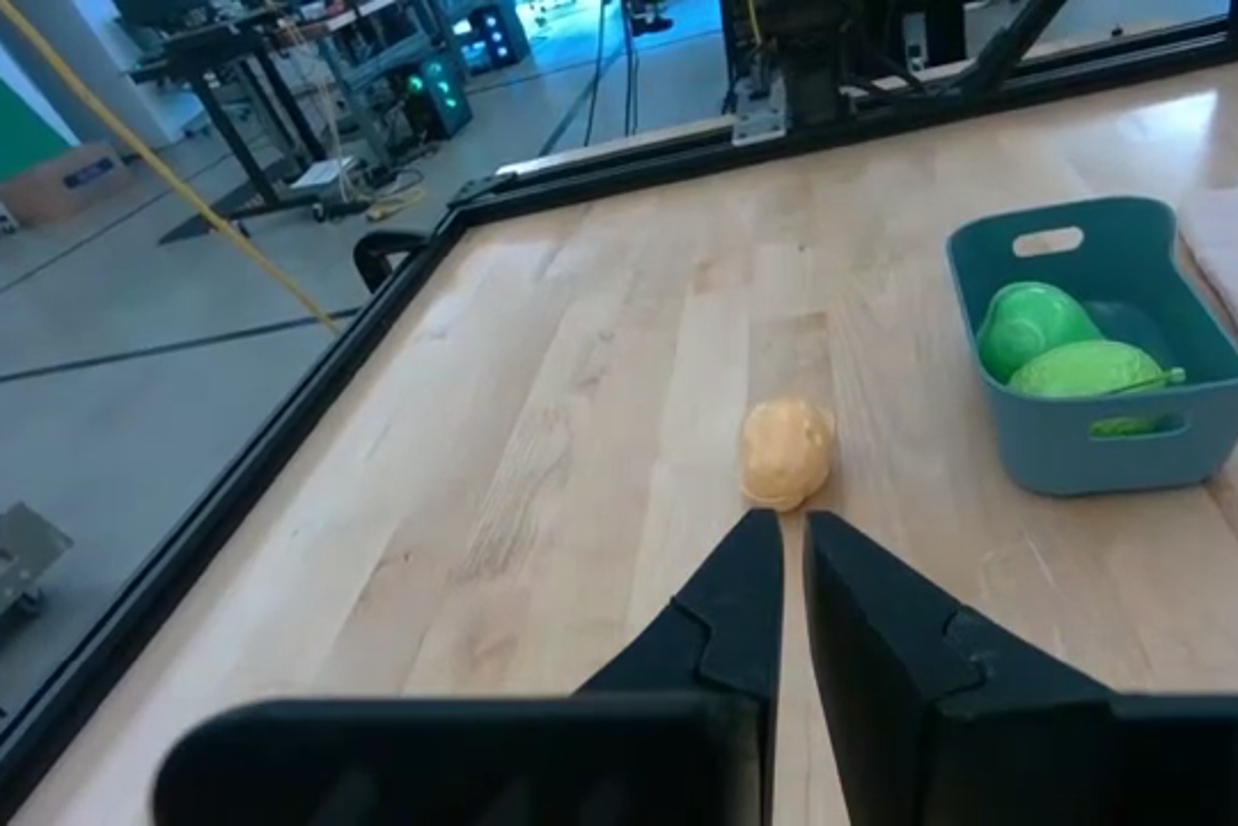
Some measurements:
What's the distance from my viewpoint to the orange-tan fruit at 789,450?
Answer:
12.4 in from the camera.
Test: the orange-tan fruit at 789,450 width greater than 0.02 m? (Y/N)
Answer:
Y
